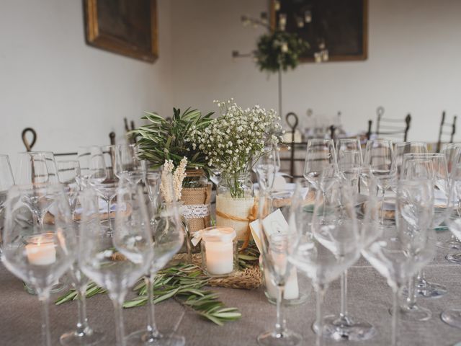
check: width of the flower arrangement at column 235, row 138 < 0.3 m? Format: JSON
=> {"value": true}
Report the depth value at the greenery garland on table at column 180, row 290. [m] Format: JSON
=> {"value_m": 1.240}
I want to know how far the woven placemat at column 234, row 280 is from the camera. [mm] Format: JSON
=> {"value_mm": 1274}
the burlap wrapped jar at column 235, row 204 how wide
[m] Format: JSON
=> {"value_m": 0.081}
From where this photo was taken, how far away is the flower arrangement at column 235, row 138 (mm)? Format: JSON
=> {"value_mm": 1417}
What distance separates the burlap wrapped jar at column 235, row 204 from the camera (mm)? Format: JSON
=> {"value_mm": 1426}
